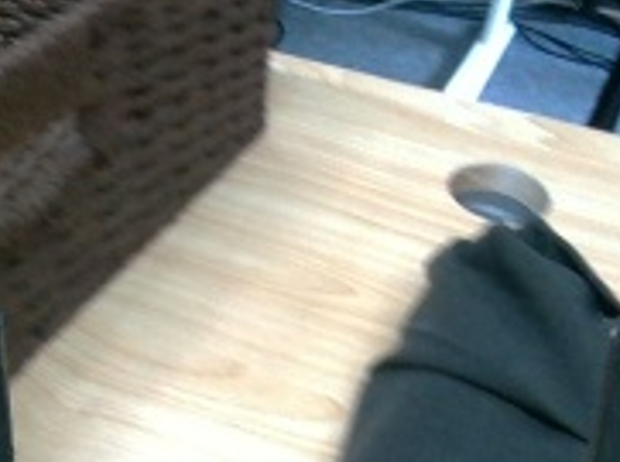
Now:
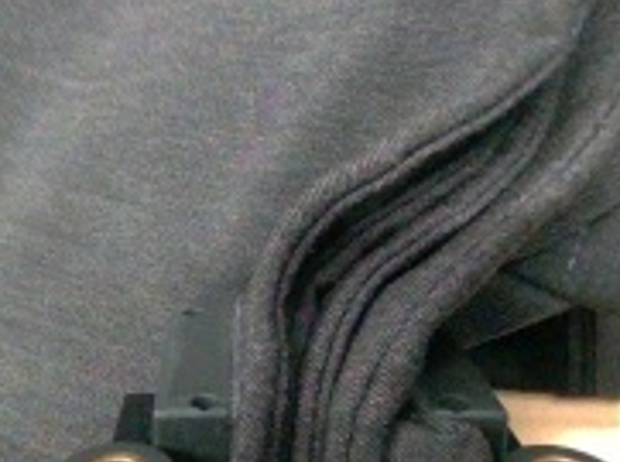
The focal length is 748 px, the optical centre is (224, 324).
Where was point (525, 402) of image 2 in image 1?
out of view
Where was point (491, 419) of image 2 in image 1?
on the gripper
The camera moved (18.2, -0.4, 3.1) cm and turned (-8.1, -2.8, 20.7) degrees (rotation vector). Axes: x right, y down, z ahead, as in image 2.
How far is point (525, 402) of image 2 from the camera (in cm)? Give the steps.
In image 1: out of view, so can't triangulate
Depth by eye ≈ 15.5 cm
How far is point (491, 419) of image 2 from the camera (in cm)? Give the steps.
In image 1: it moves with the camera, so can't triangulate
Depth by eye ≈ 7.6 cm
